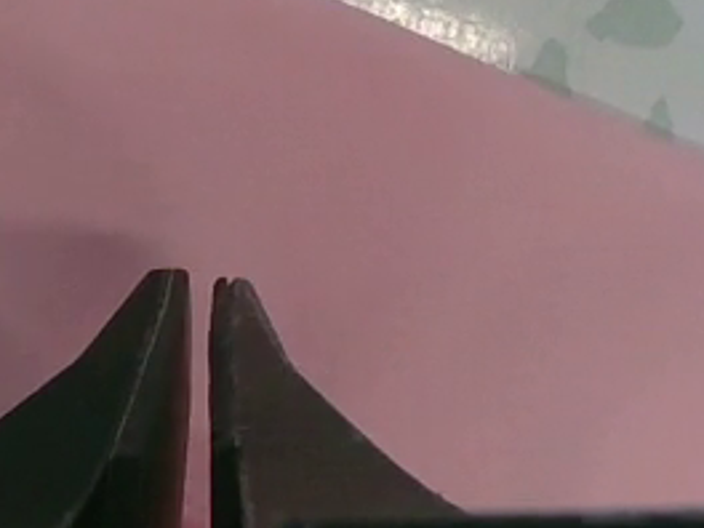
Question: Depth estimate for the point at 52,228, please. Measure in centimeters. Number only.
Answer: 17

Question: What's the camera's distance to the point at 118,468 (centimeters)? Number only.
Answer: 8

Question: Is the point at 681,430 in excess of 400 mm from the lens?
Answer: No.

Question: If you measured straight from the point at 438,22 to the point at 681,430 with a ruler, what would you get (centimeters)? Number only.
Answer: 10

